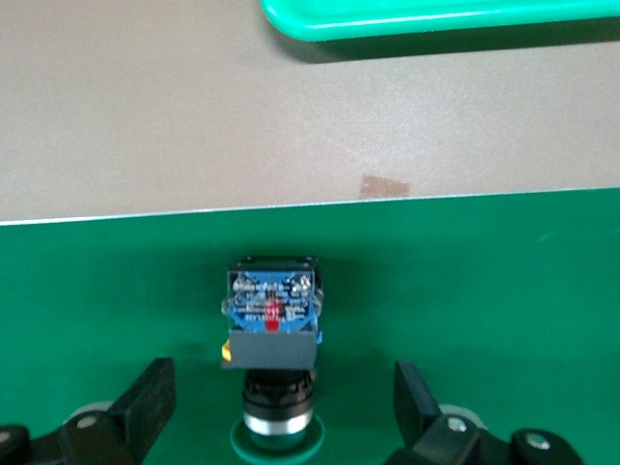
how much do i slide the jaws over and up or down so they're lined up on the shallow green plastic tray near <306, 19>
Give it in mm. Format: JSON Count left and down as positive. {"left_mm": -8, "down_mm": -170}
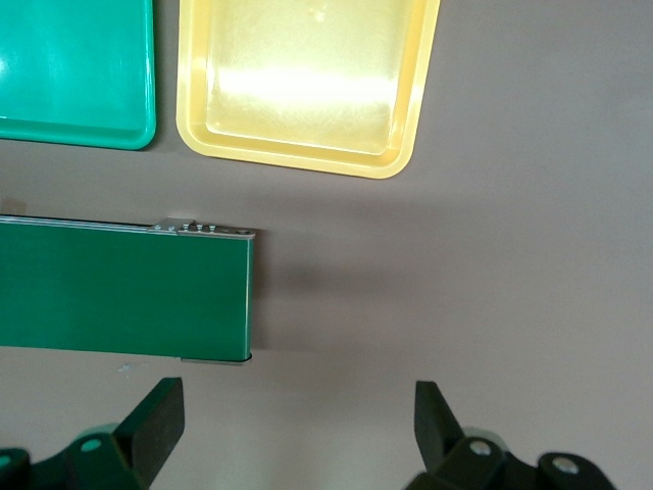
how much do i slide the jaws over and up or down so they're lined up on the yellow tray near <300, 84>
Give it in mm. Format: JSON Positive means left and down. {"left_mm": 19, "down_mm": -211}
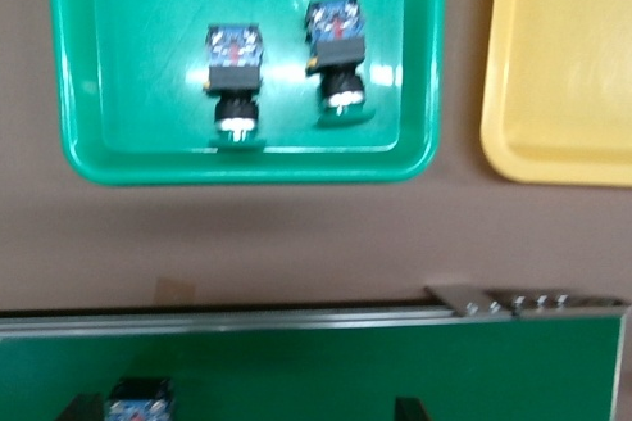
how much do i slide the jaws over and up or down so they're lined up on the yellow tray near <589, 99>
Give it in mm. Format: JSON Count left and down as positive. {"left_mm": -233, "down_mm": -131}
